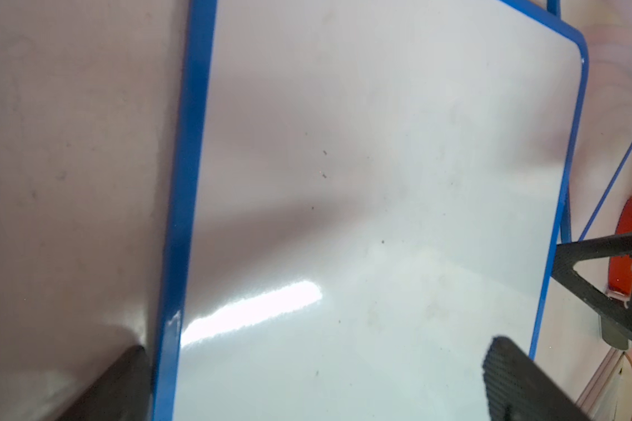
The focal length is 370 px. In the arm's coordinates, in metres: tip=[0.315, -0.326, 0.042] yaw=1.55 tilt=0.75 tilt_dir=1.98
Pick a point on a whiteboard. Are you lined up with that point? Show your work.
Whiteboard: at (383, 87)
Spot straight below the gripper: (248, 317)
Offset right in the image: about 0.056 m
Offset up in the image: about 0.066 m
Image right, in the arm's axes = (cos(yaw), sin(yaw)) = (cos(1.55), sin(1.55)) = (0.021, 1.000)
Image up, in the arm's axes = (-sin(yaw), cos(yaw)) = (-1.000, 0.021)
Move = offset right * image right + offset up * image up = 0.056 * (0.021, 1.000) + 0.066 * (-1.000, 0.021) = (-0.065, 0.057) m
Goal = tip + move = (0.315, -0.326) + (-0.065, 0.057) = (0.250, -0.269) m
Distance to move = sqrt((-0.065)^2 + 0.057^2) = 0.086 m
Lined up (within 0.02 m)? 0.086 >= 0.02, so no
